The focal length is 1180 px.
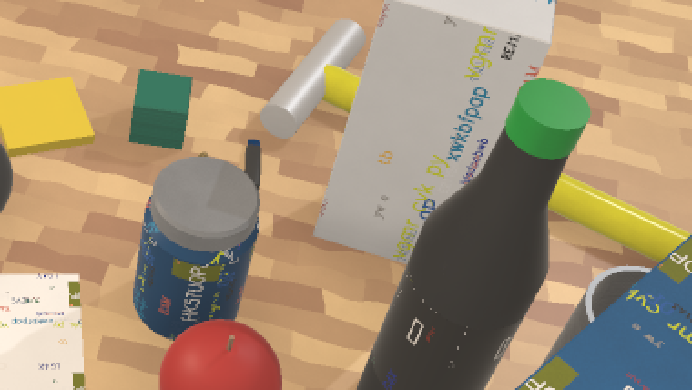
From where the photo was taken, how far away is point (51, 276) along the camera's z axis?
26.04 inches

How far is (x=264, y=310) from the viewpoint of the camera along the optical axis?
68.0 centimetres

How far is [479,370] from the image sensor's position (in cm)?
58.6

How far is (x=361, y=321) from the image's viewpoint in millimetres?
691

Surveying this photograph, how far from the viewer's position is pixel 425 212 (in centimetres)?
69.3

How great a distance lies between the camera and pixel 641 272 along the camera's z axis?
24.65 inches

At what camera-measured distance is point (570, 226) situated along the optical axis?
78.0 cm

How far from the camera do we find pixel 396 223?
70.4cm

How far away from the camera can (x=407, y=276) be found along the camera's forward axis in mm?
574
